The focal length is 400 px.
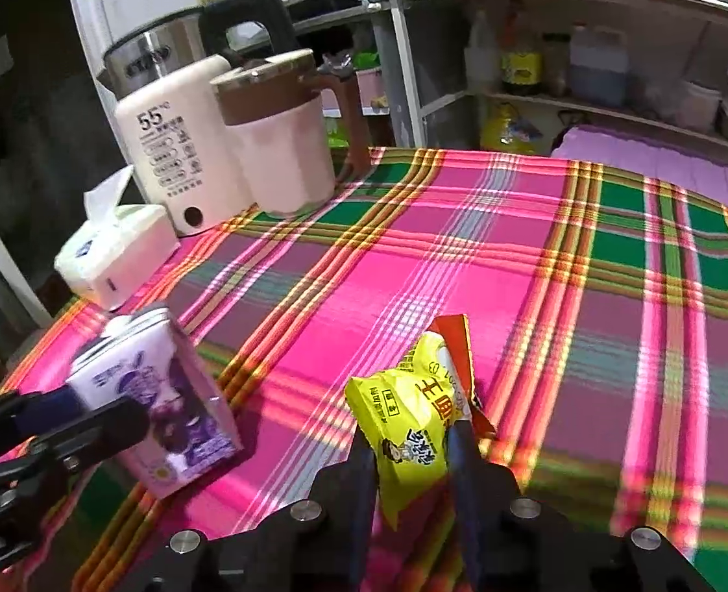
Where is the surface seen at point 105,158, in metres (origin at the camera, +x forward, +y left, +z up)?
(2.023, 1.638, 0.894)

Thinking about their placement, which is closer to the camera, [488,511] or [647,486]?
[488,511]

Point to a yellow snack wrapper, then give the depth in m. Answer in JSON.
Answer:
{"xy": [413, 418], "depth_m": 0.115}

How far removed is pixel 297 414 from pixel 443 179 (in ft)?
0.777

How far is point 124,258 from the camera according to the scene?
0.996 feet

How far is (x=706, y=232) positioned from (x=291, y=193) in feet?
1.087

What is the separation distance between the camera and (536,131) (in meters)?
1.033

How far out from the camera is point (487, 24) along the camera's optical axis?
0.851 metres

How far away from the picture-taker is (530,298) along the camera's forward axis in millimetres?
204

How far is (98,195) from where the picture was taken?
0.317 meters

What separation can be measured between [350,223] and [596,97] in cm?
89.7

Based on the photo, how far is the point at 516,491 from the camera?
0.079m

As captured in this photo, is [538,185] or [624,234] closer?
[624,234]

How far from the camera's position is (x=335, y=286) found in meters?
0.250

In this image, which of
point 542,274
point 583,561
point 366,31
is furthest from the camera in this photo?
point 366,31

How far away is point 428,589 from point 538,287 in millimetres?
164

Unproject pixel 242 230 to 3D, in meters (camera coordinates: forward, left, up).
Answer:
(0.339, 0.107, 0.058)

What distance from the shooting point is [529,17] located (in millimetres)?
796
